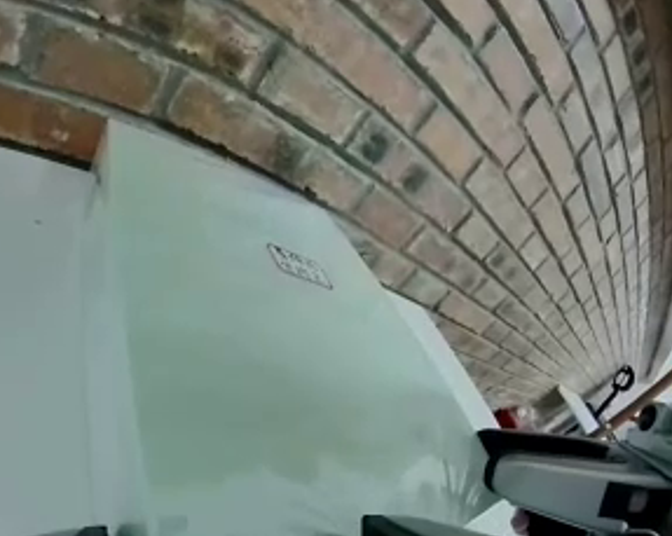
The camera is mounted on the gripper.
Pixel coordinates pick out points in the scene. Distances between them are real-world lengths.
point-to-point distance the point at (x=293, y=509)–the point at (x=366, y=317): 4 in
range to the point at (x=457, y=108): 16 in
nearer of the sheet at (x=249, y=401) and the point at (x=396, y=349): The sheet at (x=249, y=401)
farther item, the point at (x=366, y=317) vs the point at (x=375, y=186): The point at (x=375, y=186)
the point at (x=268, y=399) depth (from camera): 4 in
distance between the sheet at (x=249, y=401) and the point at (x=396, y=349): 4 in
